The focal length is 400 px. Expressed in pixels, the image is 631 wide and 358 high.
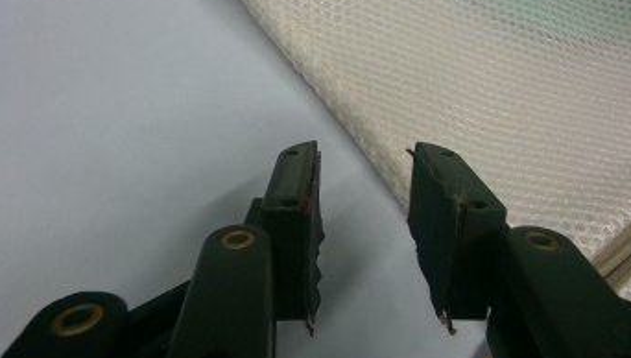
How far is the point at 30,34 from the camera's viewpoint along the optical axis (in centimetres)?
14.4

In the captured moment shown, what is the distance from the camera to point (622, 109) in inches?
6.29

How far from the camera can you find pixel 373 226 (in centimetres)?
12.9

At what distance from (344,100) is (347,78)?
10 millimetres

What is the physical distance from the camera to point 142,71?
0.471 feet

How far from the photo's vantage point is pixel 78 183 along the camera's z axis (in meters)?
0.12

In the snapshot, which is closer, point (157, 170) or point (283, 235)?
point (283, 235)

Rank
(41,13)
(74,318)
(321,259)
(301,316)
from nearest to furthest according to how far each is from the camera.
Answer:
(74,318) → (301,316) → (321,259) → (41,13)

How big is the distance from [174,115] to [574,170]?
0.14 metres

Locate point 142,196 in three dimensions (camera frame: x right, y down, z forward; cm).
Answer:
(-5.3, 0.5, 12.5)

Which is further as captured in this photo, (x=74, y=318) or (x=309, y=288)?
(x=309, y=288)

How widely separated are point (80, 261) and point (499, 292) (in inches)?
4.26

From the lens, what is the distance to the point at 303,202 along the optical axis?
78mm

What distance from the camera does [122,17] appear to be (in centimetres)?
15.2

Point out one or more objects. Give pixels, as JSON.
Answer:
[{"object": "cream mesh bag", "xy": [530, 72]}]

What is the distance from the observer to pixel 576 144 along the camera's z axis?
15.0 centimetres

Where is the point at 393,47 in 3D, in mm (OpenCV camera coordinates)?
(31, -53, 157)
